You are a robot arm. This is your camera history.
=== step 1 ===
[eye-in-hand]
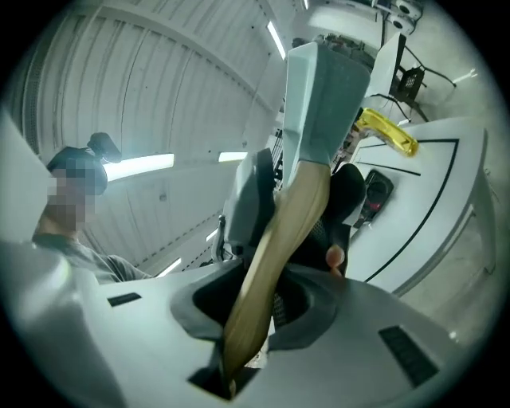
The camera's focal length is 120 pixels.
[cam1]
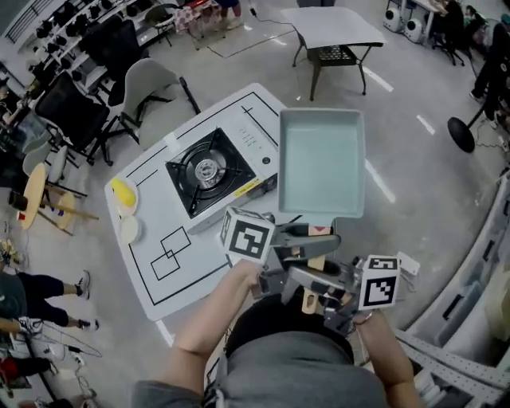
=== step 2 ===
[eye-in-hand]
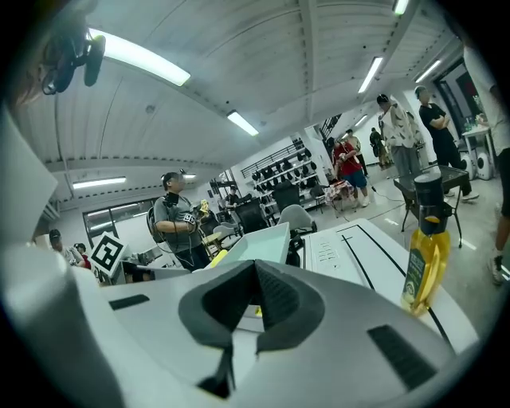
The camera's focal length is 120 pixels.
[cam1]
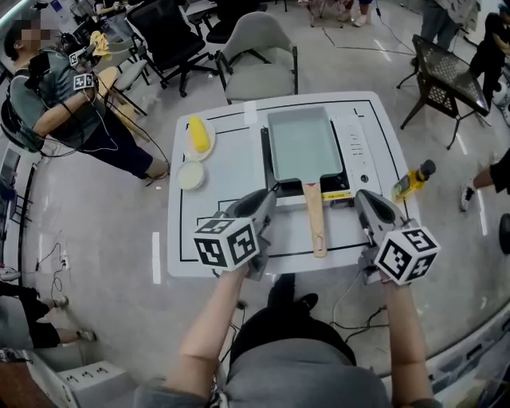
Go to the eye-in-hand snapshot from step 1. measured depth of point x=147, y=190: 151 centimetres.
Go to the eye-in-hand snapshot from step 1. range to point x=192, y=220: 298 centimetres.
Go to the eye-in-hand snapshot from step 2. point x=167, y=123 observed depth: 164 centimetres.
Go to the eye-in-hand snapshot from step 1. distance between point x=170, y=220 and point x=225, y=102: 267 centimetres.
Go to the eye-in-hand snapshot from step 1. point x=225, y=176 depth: 339 centimetres.
